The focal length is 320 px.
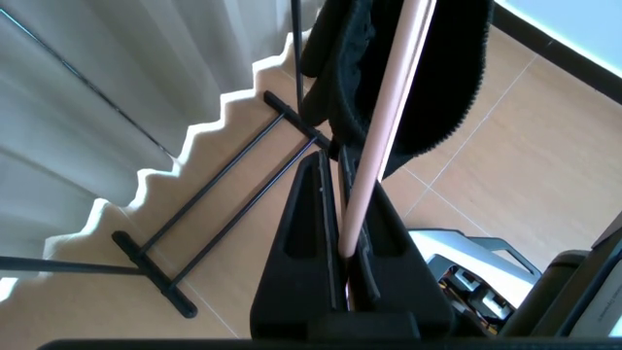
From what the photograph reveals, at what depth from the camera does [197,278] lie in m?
1.081

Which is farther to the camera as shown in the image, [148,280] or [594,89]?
[594,89]

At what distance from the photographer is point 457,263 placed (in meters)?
0.844

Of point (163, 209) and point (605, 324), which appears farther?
point (163, 209)

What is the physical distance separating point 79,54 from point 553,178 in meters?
1.517

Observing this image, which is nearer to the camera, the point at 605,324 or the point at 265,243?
the point at 605,324

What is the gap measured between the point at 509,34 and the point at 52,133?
5.717 feet

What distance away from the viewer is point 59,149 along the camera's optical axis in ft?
2.554

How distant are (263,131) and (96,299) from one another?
826 mm

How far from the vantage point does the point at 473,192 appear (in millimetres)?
1162

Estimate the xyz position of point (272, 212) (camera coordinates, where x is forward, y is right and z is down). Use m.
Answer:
(1.153, -0.126, 0.137)

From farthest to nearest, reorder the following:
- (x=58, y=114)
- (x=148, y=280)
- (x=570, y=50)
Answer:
(x=570, y=50) > (x=148, y=280) > (x=58, y=114)

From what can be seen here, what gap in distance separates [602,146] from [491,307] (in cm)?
86.2

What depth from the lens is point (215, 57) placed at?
1.073 m

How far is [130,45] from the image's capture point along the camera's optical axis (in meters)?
0.783

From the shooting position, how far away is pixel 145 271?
1043 mm

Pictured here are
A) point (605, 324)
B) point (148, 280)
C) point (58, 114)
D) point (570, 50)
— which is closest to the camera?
point (605, 324)

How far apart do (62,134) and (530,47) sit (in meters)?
1.762

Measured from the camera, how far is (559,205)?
1133 millimetres

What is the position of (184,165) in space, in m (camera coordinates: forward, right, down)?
(1.211, -0.472, -0.034)

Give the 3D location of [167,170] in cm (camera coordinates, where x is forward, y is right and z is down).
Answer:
(117.1, -51.8, -1.5)

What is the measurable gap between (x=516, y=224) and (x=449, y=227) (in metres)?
0.242

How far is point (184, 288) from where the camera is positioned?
42.13 inches
